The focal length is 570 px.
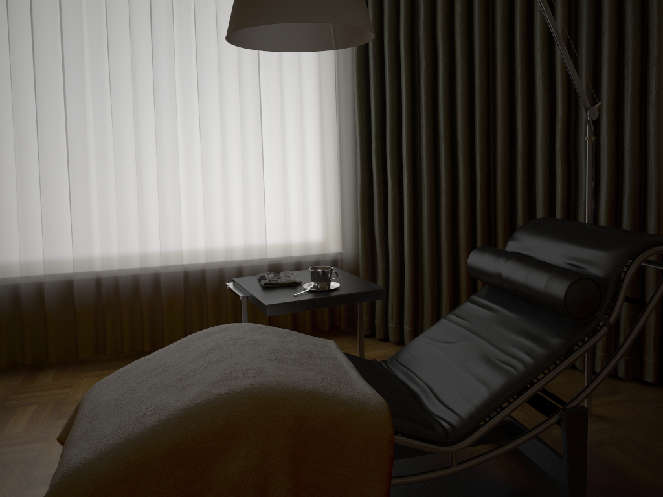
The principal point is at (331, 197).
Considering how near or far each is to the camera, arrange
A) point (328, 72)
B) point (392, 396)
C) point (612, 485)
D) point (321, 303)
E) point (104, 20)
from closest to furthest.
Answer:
point (392, 396) → point (612, 485) → point (321, 303) → point (104, 20) → point (328, 72)

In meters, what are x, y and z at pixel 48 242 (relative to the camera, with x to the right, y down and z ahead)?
(-1.43, 0.23, 2.89)

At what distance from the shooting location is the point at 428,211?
9.77ft

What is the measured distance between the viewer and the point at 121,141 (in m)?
2.96

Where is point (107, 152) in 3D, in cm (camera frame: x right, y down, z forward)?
(-116, -23, 296)

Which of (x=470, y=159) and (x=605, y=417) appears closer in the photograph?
(x=605, y=417)

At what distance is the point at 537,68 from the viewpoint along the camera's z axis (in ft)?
8.92

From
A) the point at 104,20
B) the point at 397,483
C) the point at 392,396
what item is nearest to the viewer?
the point at 397,483

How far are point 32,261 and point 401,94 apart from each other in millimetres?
2096

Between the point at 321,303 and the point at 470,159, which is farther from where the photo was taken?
the point at 470,159

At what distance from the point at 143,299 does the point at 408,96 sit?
1.76 metres

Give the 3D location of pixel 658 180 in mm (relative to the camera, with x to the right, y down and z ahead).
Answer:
(1406, -72, 2457)

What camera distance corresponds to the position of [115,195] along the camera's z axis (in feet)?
9.78

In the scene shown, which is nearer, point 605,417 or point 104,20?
point 605,417

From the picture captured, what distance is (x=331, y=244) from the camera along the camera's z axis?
3312mm

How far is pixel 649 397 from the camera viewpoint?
2401 mm

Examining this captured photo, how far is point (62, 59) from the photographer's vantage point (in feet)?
9.38

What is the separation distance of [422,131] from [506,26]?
645 mm

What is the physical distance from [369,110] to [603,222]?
1328 mm

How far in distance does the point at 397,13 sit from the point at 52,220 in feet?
6.83

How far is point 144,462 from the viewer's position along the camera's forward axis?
129 centimetres

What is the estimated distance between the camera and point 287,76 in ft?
10.4

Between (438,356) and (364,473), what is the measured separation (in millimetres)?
573
